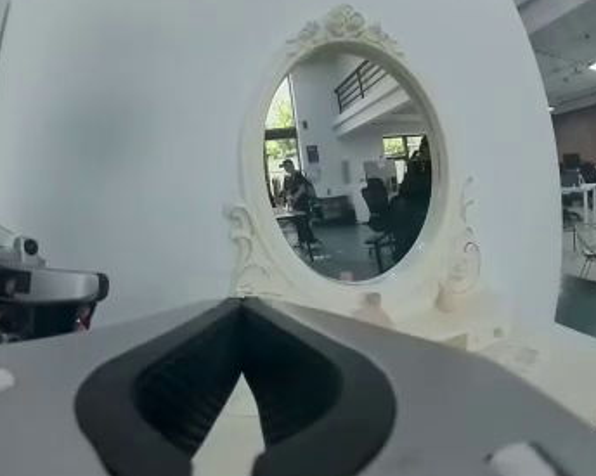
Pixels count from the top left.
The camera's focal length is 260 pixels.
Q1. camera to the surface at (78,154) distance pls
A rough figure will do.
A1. ~17 in

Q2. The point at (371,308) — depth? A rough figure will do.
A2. ~23 in

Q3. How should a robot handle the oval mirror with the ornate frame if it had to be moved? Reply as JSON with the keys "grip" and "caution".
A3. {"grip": "hold it gently by the sturdy parts of the frame or base", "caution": "avoid pressing on the glass or the delicate carved decorations"}

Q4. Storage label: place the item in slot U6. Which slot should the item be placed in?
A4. Slot U6

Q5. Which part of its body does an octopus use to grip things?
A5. An octopus grips things with the suckers on its arms.

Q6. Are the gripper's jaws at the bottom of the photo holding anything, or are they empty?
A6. The gripper's jaws look empty.

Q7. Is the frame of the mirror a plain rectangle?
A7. No, the mirror's frame is oval with carved decorations.

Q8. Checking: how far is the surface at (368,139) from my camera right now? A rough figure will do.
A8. ~24 in

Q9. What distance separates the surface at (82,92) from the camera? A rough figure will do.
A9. ~16 in

